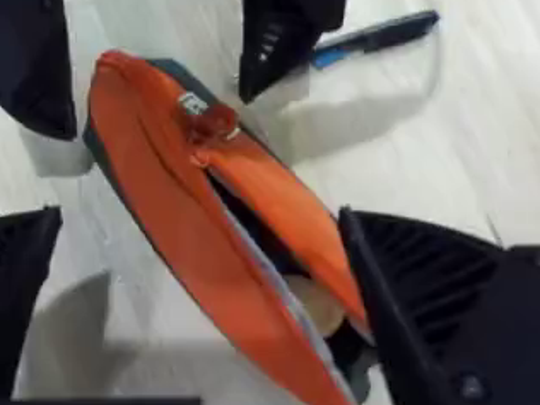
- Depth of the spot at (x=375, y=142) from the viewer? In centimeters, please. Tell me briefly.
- Roughly 41.2 cm from the viewpoint.
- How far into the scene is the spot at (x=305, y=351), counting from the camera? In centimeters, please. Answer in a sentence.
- The depth is 31.3 cm.
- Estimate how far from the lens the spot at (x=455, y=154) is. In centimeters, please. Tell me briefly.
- 42.1 cm from the camera.
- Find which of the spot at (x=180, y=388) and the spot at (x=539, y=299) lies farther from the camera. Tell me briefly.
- The spot at (x=180, y=388).
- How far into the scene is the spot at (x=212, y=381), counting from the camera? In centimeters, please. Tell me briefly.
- About 37.0 cm from the camera.
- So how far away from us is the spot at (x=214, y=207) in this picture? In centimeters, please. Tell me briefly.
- Approximately 29.7 cm.
